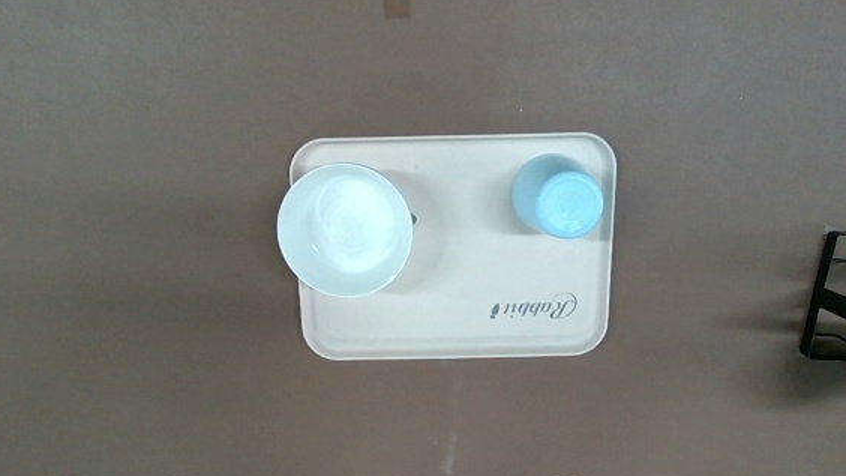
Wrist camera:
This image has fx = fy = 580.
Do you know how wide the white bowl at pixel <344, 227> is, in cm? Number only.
12.2

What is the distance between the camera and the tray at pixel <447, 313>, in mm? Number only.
589

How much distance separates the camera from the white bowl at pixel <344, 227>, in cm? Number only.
55.1

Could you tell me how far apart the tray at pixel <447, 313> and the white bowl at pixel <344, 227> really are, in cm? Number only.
13.5

